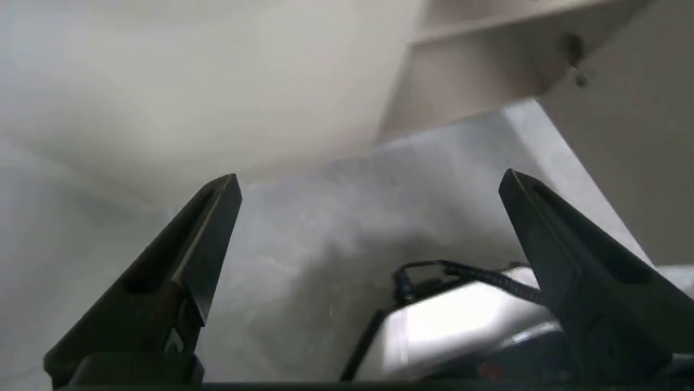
farther item, the spot at pixel <149, 146> vs the spot at pixel <593, 82> = the spot at pixel <593, 82>
range the spot at pixel <149, 146> to the spot at pixel <418, 93> = 50.9 cm
camera-to-spot at pixel <418, 93> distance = 71.3 cm
the spot at pixel <121, 33>-the spot at pixel <9, 149> closer to camera = the spot at pixel <121, 33>
